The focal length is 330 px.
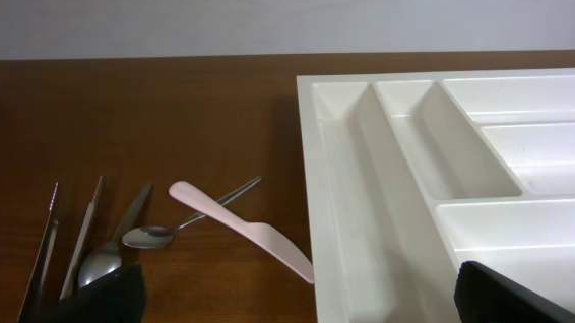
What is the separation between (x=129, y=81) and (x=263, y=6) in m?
0.25

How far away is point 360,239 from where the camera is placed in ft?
0.94

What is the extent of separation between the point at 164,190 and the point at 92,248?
3.20 inches

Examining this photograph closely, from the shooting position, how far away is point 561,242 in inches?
10.35

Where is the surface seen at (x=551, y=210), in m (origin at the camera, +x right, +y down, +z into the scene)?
(0.208, 0.039, 0.248)

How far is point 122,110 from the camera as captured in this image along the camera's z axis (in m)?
0.47

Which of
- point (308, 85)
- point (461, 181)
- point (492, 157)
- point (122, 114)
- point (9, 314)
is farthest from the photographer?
point (122, 114)

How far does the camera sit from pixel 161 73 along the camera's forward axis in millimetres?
558

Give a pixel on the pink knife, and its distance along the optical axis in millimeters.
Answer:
(243,225), 299 millimeters

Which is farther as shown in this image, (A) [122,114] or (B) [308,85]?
(A) [122,114]

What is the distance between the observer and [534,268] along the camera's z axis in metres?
0.25

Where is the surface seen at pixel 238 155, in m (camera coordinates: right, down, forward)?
(-0.056, -0.006, 0.384)

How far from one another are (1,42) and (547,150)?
85.0 centimetres

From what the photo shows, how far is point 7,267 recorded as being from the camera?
284mm

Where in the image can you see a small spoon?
(150,238)

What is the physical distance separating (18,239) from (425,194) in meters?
0.36

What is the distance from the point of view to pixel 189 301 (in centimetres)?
25.2

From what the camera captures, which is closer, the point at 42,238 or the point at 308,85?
the point at 42,238

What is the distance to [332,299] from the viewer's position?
0.19m
